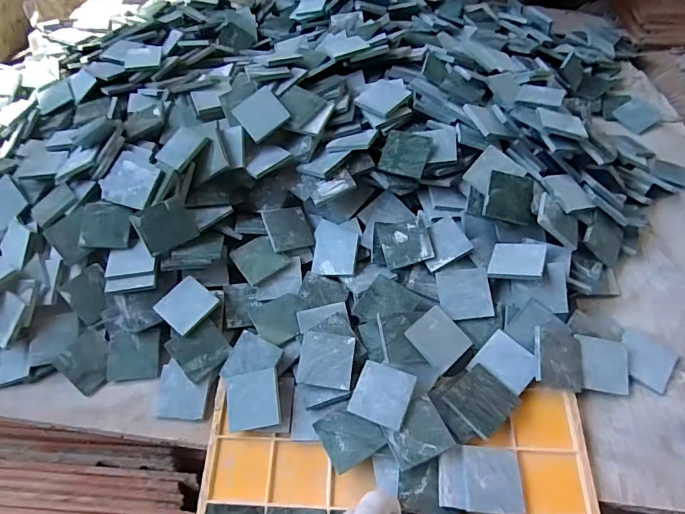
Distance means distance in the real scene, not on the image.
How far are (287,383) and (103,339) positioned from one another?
19.9 cm

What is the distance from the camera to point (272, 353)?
43.6 cm

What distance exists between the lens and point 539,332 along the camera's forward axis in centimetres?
42.0

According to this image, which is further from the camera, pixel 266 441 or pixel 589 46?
pixel 589 46

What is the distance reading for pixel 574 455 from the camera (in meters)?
0.393

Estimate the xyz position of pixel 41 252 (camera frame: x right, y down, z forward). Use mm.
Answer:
(-326, -4, 495)

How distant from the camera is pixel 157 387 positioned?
45.8cm

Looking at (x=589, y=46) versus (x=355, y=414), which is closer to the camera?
(x=355, y=414)

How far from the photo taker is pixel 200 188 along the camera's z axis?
51.1 cm

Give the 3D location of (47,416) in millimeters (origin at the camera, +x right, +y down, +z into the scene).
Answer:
(-284, 154, 440)

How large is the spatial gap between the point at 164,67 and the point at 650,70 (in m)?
0.811

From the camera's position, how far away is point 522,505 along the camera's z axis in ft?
1.228

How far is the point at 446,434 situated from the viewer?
1.259 feet

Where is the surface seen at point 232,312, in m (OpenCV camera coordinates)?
(-0.115, 0.058, 0.483)

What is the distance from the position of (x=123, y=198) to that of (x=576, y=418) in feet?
1.595

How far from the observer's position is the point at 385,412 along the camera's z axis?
401mm

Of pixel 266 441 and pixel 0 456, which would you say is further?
pixel 0 456

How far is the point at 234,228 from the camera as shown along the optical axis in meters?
0.514

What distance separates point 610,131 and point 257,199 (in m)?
0.505

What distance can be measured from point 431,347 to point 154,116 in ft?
1.328

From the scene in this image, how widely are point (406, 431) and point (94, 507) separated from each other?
400 millimetres

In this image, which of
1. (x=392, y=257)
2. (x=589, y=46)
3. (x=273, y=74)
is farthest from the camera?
(x=589, y=46)

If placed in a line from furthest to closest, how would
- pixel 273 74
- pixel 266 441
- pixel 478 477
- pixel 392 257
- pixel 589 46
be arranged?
pixel 589 46, pixel 273 74, pixel 392 257, pixel 266 441, pixel 478 477
